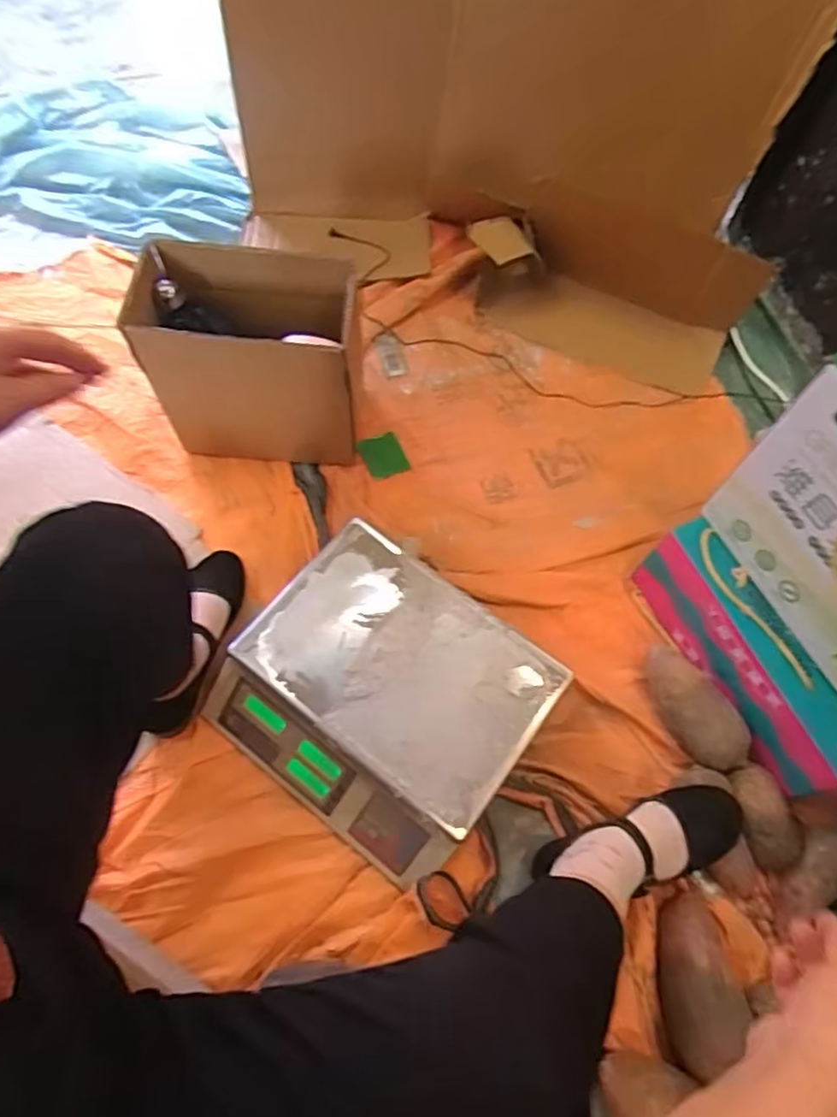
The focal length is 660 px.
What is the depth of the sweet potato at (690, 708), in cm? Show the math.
Edge pixels: (648, 649), (741, 767)
True size ≈ 18.6 cm
Size in pixels = √((741 - 648)² + (767 - 649)²) = 150 px
Depth = focal length · true size / size in pixels = 660 · 18.6 / 150 = 81.8 cm
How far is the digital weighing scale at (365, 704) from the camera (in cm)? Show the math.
Edge pixels: (253, 619), (494, 799)
True size ≈ 35.9 cm
Size in pixels = √((494 - 253)² + (799 - 619)²) = 301 px
Depth = focal length · true size / size in pixels = 660 · 35.9 / 301 = 78.7 cm
